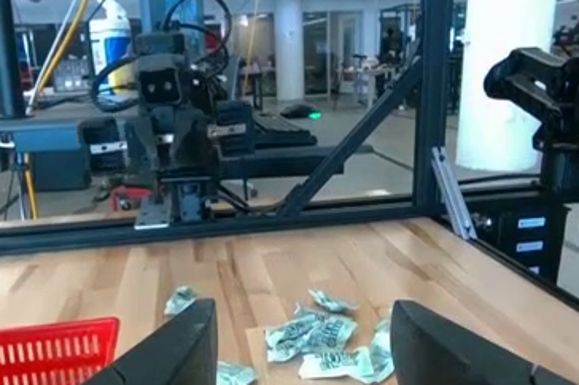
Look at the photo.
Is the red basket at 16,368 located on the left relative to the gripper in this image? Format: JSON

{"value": true}

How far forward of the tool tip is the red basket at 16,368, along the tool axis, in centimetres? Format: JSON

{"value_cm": 20}

